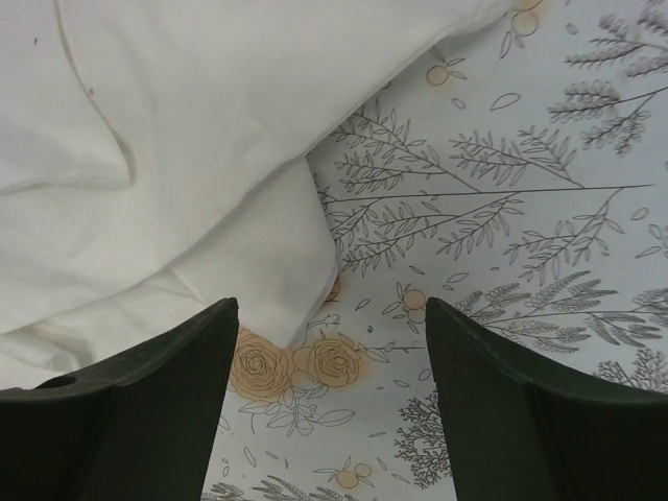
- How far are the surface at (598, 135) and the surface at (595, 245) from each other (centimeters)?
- About 4.4 centimeters, straight-line.
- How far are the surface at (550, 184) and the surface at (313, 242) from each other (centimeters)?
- About 10.4 centimeters, straight-line.
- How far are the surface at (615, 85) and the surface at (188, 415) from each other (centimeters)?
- About 18.6 centimeters, straight-line.
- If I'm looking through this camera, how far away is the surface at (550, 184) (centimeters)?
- Its depth is about 16.7 centimeters.
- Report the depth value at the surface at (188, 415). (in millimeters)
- 101 millimeters.
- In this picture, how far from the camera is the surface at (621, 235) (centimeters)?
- It's about 16.5 centimeters away.
